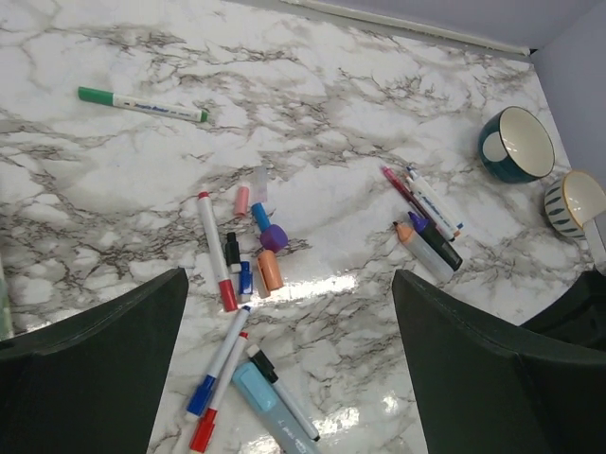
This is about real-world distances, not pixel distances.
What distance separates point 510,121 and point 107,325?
59.0cm

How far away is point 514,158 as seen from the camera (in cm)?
50.9

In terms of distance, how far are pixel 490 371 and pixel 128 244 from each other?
33.7 centimetres

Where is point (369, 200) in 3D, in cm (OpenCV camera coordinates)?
(8.1, -3.9, 46.8)

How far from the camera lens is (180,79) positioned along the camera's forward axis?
1.349 ft

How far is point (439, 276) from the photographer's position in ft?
1.547

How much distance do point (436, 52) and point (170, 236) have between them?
1.724ft

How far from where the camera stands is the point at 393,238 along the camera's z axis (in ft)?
1.528

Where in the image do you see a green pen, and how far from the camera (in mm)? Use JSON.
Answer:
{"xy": [143, 105], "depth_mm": 377}

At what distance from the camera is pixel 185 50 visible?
0.424 meters

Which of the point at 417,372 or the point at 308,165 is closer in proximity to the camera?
the point at 417,372

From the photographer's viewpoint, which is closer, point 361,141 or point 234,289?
point 234,289

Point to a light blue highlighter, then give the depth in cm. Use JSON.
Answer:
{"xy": [270, 408], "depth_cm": 33.5}

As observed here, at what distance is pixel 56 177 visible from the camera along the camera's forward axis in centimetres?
33.4

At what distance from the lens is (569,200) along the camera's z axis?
1.817 feet

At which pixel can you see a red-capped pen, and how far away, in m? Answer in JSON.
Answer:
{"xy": [216, 250], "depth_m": 0.364}

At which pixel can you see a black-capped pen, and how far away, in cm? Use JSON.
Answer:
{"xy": [282, 392], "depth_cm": 35.3}

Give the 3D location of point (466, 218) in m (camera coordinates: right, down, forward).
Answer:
(0.230, -0.018, 0.528)

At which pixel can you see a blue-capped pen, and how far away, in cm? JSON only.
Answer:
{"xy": [219, 363], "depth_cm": 33.7}

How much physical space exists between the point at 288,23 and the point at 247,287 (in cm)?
36.6

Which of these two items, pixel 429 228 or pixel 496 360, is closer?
pixel 496 360

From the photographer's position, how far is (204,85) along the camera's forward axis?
0.422 metres
